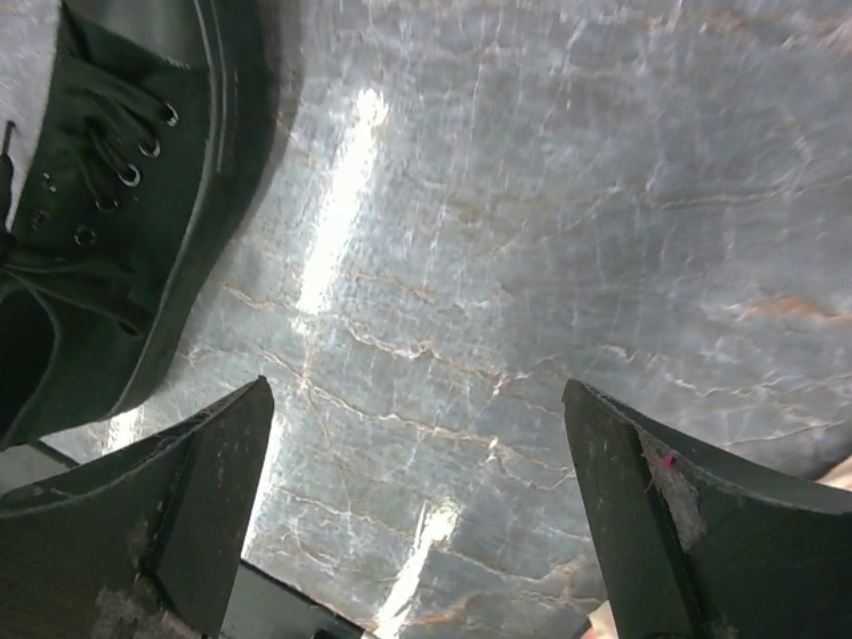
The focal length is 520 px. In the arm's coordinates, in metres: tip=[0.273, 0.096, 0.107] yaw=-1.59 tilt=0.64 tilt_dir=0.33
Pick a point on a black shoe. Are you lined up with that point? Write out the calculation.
Black shoe: at (155, 143)
Spot straight below the gripper: (472, 311)
Error right in the picture ≈ -0.125 m
Error up in the picture ≈ 0.075 m
Picture right, in the arm's axes = (cos(yaw), sin(yaw)) = (cos(-1.59), sin(-1.59)) = (-0.019, -1.000)
Picture up, in the arm's axes = (-sin(yaw), cos(yaw)) = (1.000, -0.019)
Move = error right * picture right + error up * picture up = -0.125 * (-0.019, -1.000) + 0.075 * (1.000, -0.019) = (0.077, 0.124) m
Target = tip + move = (0.273, 0.096) + (0.077, 0.124) = (0.350, 0.220) m
Distance to move = sqrt(0.077^2 + 0.124^2) = 0.146 m
Lined up (within 0.02 m)? 0.146 >= 0.02, so no
